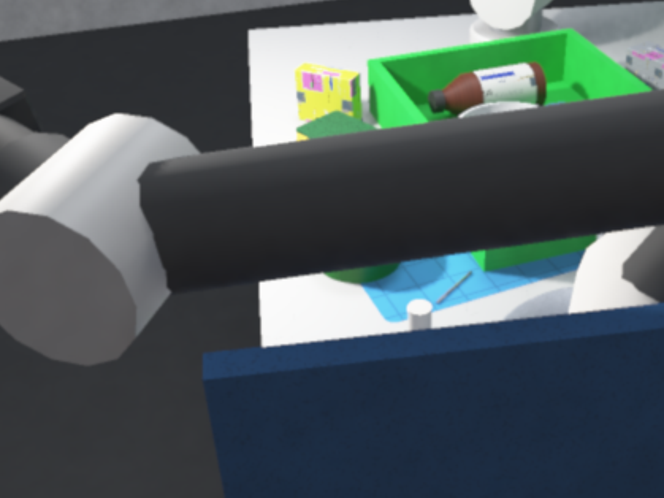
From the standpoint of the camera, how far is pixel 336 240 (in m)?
0.476

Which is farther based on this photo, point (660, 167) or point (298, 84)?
point (298, 84)

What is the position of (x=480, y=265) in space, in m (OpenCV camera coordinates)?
(0.156, 0.017, 0.988)

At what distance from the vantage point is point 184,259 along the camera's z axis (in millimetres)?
481

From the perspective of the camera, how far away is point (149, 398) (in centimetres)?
187.5

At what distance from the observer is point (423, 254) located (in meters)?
0.492

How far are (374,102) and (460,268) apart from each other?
359 millimetres

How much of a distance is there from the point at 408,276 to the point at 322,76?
1.202ft

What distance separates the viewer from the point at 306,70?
124.8 cm

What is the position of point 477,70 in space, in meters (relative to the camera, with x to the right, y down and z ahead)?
(0.200, -0.245, 1.301)

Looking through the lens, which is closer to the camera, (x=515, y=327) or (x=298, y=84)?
(x=515, y=327)

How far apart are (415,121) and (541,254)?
0.753ft

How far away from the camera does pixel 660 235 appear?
1.784ft

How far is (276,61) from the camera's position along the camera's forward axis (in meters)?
1.460

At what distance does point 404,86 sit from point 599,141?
839 mm

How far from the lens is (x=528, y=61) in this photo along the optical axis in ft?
4.310
